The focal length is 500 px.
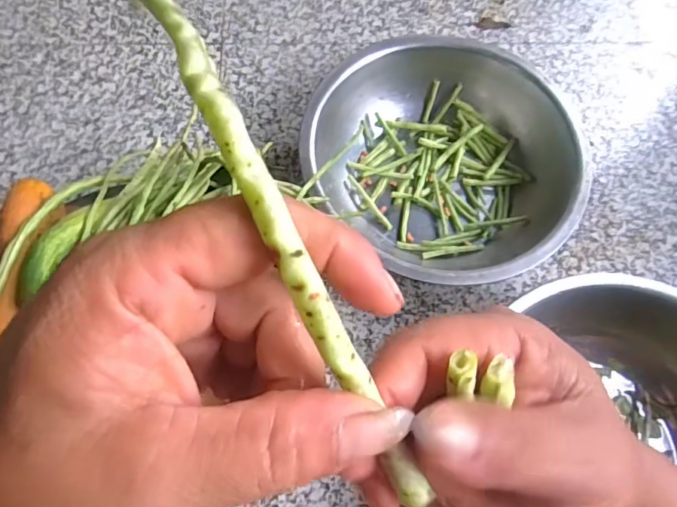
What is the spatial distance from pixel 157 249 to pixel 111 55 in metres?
0.808

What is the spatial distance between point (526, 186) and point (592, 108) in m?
0.197

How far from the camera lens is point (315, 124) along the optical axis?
2.113 feet

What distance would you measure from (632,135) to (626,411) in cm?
41.8

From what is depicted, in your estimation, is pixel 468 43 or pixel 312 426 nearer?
pixel 312 426

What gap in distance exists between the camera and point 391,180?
2.317 feet

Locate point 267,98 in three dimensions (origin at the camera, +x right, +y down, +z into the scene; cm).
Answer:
(-10.7, -23.7, 76.6)

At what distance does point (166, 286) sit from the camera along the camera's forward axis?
11.3cm

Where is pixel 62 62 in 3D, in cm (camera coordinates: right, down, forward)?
(-43.0, -29.7, 79.8)

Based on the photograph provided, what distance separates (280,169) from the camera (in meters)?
0.716

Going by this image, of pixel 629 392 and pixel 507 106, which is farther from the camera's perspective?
pixel 507 106

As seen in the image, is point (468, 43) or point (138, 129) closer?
point (468, 43)

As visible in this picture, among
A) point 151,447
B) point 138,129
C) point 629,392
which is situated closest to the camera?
point 151,447

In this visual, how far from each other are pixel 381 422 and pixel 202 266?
0.183 feet

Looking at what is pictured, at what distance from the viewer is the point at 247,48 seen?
80.2 centimetres

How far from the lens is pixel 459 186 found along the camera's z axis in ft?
2.310

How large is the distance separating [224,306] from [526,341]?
0.308 ft

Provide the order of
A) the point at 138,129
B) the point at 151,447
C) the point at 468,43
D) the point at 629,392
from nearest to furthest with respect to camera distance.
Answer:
1. the point at 151,447
2. the point at 629,392
3. the point at 468,43
4. the point at 138,129

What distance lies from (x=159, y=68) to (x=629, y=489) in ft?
2.676

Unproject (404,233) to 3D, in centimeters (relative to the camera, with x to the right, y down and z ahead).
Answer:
(9.1, -2.8, 68.2)

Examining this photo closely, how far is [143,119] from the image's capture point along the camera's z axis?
754 mm

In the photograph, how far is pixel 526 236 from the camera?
2.190ft

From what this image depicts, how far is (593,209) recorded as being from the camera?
2.317 feet
